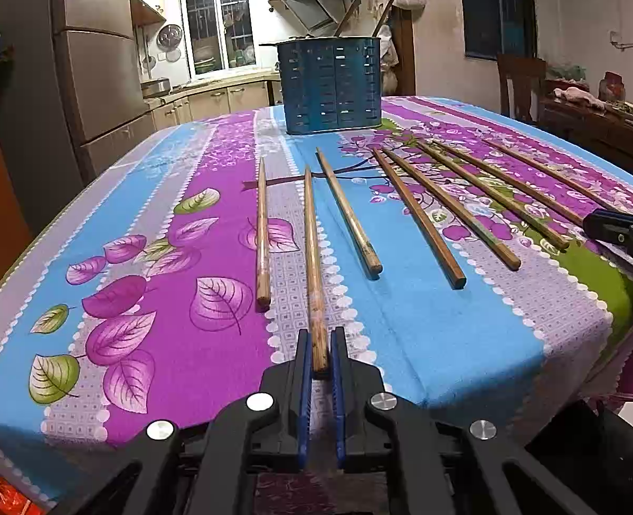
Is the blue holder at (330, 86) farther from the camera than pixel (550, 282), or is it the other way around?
the blue holder at (330, 86)

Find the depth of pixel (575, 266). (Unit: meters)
0.156 m

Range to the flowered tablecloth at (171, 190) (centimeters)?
31.5 cm

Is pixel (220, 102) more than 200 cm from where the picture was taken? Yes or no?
yes

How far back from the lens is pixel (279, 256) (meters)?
0.194 m

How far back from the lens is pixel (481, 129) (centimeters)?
44.0 cm

